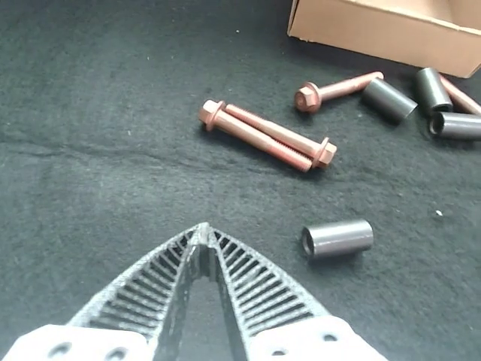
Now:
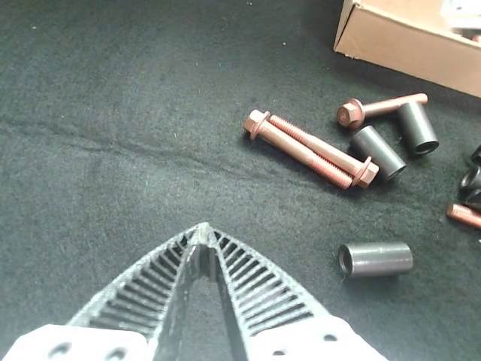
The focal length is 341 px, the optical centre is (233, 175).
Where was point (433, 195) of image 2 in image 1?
[392, 170]
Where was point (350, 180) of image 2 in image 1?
[310, 163]
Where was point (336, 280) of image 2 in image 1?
[300, 262]
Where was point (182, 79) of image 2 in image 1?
[133, 74]
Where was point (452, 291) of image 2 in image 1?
[416, 263]
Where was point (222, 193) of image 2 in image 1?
[181, 188]
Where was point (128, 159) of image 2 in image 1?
[81, 161]
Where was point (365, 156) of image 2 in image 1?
[323, 137]
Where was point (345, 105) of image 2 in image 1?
[301, 90]
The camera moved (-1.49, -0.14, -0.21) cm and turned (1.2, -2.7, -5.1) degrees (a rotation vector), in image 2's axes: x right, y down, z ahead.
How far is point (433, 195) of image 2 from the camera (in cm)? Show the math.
Same point in image 1: (392, 170)
Lens distortion: small
Corrected for the turn = (392, 170) rotated by (-1.2, 2.7, 5.1) degrees = (412, 192)
Parallax in x = 412 - 433 = -21 px
Pixels from centre = 412 - 233 = 179 px
Depth = (focal length * move right - pixels from centre * move ahead) / parallax = (341 * (-1.49) - 179 * (-0.21)) / (-21) = (-508.09 - (-37.59)) / (-21) = -470.5 / (-21) = 22.4 cm
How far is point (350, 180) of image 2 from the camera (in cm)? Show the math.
Same point in image 1: (310, 163)
Lens distortion: small
Corrected for the turn = (310, 163) rotated by (-1.2, 2.7, 5.1) degrees = (327, 178)
Parallax in x = 327 - 350 = -23 px
Pixels from centre = 327 - 233 = 94 px
Depth = (focal length * move right - pixels from centre * move ahead) / parallax = (341 * (-1.49) - 94 * (-0.21)) / (-23) = (-508.09 - (-19.74)) / (-23) = -488.35 / (-23) = 21.2 cm
